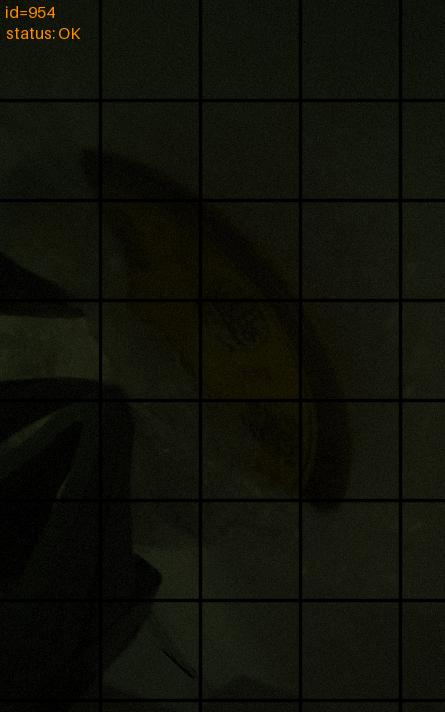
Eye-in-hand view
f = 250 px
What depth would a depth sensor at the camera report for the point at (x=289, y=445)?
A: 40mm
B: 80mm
B
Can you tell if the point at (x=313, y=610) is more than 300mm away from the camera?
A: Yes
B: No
B
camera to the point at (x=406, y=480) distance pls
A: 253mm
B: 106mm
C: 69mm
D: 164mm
C
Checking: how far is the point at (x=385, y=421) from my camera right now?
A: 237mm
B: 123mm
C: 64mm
C
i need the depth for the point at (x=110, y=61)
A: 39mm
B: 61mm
B
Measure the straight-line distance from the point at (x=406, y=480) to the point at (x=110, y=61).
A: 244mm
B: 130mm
B
